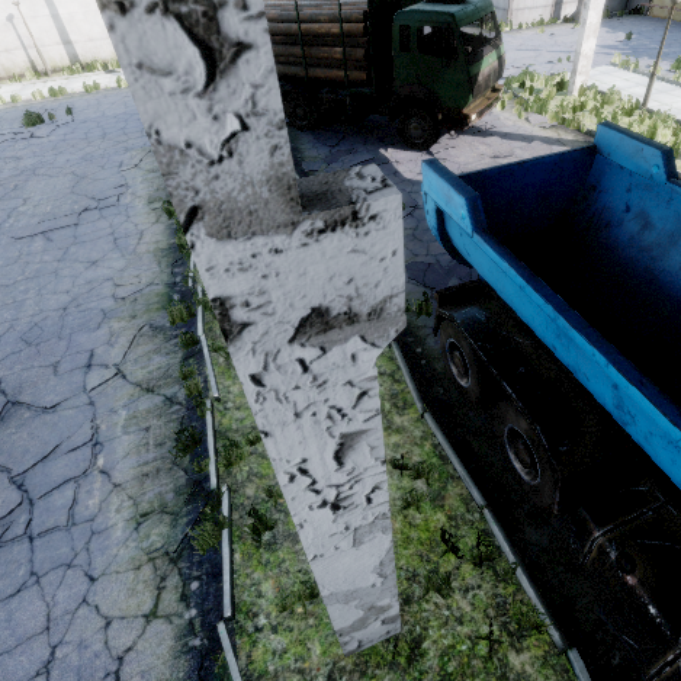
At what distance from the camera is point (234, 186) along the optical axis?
1.46m

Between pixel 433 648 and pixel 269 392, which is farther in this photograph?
pixel 433 648

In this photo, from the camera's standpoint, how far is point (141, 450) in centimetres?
705

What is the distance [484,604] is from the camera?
5.08 meters

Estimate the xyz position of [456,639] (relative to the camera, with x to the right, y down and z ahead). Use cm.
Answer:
(120, 296, 492)

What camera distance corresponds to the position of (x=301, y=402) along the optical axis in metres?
2.24

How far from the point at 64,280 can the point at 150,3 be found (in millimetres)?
10692

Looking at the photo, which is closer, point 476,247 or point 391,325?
point 391,325

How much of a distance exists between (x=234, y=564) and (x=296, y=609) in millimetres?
909

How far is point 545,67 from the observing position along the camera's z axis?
18.6 m

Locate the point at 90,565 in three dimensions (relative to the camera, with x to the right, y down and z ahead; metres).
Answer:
(-2.84, 2.55, 6.01)

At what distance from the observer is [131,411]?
7577mm

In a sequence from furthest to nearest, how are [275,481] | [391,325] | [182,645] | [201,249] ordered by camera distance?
[275,481] > [182,645] > [391,325] > [201,249]

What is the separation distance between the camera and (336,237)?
5.54ft

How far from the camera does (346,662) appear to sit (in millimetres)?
4949

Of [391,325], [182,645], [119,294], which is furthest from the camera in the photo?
[119,294]

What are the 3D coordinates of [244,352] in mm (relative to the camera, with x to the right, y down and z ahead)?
(-376, 33, 1933)

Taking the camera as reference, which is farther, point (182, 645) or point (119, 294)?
point (119, 294)

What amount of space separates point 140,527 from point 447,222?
535 cm

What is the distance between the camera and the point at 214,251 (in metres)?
1.60

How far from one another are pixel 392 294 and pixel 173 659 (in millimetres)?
5028

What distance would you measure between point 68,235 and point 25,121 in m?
10.1

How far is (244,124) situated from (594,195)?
21.1ft
